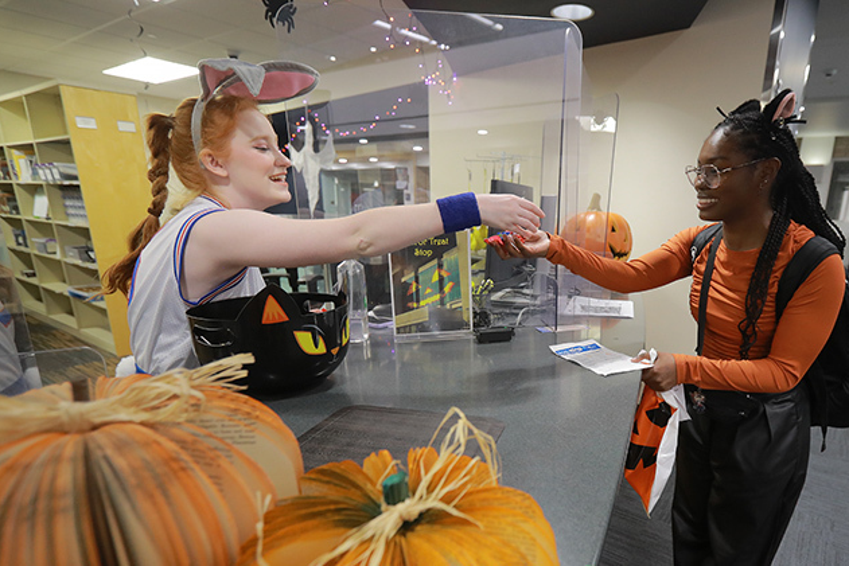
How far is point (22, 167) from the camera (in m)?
3.761
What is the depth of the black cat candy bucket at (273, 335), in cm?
80.7
